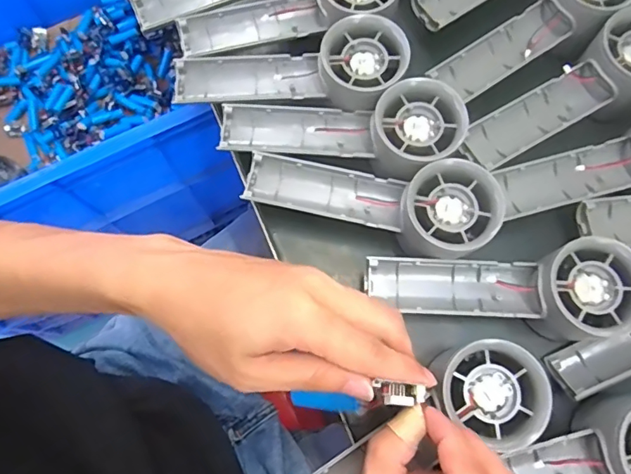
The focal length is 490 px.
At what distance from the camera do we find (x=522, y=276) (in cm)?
31.1

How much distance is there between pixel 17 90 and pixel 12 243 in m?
0.649

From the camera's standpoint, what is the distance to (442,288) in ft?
1.028

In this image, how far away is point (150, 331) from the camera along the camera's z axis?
0.499 meters

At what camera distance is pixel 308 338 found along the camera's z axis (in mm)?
229

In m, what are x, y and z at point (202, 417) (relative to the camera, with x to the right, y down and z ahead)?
(-0.099, 0.158, 0.431)

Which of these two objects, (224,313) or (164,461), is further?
(164,461)

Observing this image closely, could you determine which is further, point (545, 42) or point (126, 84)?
point (126, 84)

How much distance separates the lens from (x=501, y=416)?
0.889 feet

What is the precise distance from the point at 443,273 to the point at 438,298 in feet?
0.053

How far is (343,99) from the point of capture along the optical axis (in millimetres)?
335

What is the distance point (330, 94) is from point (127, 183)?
0.314m

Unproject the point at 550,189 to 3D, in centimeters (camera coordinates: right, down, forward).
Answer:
(16.0, -3.2, 33.5)

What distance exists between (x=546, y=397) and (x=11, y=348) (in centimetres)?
34.7

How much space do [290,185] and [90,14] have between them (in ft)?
2.301

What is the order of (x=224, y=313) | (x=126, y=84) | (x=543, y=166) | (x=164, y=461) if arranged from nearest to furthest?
(x=224, y=313)
(x=543, y=166)
(x=164, y=461)
(x=126, y=84)

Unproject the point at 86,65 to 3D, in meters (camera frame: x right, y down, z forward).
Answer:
(-0.372, -0.278, 0.800)

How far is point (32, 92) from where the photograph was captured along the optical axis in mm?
798

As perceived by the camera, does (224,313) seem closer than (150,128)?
Yes

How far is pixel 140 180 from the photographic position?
1.857 ft

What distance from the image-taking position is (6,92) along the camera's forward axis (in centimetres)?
80.6

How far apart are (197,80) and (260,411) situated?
326 mm

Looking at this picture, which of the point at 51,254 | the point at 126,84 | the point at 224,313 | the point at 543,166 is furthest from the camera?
the point at 126,84
